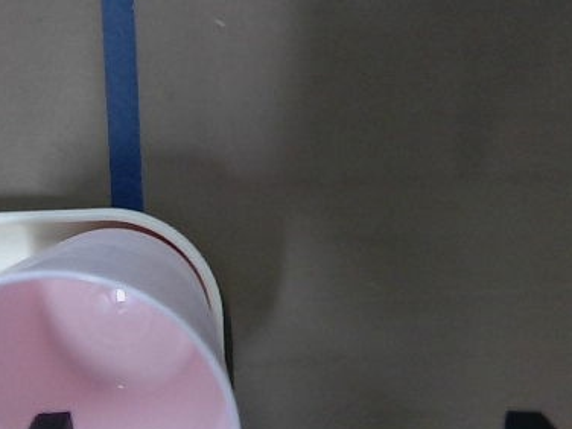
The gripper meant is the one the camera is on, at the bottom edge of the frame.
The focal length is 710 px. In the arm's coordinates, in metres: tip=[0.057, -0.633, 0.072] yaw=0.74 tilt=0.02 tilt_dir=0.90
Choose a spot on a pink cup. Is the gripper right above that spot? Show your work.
Pink cup: pixel (101, 330)
Going straight down, the gripper lands at: (277, 325)
Offset right in the picture: about -0.057 m
Offset up in the picture: about 0.000 m
Picture right, in the arm's axes = (cos(yaw), sin(yaw)) = (cos(0.74), sin(0.74)) = (0.738, 0.674)
Picture up, in the arm's axes = (-sin(yaw), cos(yaw)) = (-0.674, 0.738)
Move = offset right * picture right + offset up * picture up = -0.057 * (0.738, 0.674) + 0.000 * (-0.674, 0.738) = (-0.042, -0.038) m
Goal = tip + move = (0.057, -0.633) + (-0.042, -0.038) = (0.015, -0.671) m
Distance to move = sqrt((-0.042)^2 + (-0.038)^2) = 0.057 m
Lined up (within 0.02 m)? 0.057 >= 0.02, so no
